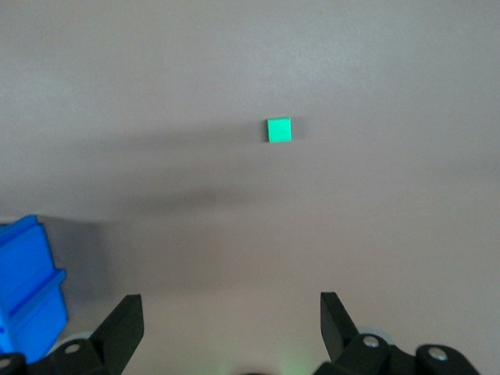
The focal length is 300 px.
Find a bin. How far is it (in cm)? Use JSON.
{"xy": [27, 285], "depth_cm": 50.8}
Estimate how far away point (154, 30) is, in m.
0.458
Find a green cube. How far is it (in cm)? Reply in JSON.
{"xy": [279, 130], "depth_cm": 47.4}
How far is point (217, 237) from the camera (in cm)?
56.5
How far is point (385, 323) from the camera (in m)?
0.618
